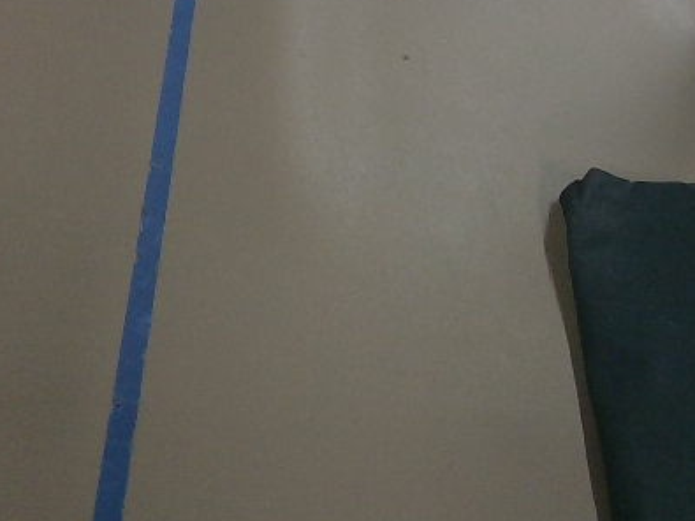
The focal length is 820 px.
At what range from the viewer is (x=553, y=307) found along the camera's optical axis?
40.2cm

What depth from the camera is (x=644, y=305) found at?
1.339 ft

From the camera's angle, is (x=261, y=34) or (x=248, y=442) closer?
(x=248, y=442)

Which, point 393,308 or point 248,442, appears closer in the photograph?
point 248,442

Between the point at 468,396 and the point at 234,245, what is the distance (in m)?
0.124

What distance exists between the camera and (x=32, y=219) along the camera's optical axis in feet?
1.137

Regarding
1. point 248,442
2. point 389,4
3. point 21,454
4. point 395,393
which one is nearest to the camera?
point 21,454

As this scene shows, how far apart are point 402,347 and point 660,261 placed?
0.156 m

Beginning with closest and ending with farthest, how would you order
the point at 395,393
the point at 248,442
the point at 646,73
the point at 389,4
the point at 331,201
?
1. the point at 248,442
2. the point at 395,393
3. the point at 331,201
4. the point at 389,4
5. the point at 646,73

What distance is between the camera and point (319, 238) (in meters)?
0.380

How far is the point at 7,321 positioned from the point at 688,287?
1.054 feet

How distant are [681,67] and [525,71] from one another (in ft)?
0.395

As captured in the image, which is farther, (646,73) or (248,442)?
(646,73)

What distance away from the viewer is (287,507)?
325 mm

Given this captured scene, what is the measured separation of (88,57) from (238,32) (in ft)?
0.246

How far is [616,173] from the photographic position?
45.7 cm

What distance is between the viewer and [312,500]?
329 mm

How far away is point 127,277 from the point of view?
1.137ft

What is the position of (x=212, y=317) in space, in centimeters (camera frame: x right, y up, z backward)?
(-5.6, -2.4, -34.9)

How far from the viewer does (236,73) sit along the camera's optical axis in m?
0.407

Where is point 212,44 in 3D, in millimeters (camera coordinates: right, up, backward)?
(-68, 108, -410)

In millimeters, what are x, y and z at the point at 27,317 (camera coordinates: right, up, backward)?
(-124, -22, -329)

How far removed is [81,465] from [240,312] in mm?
84
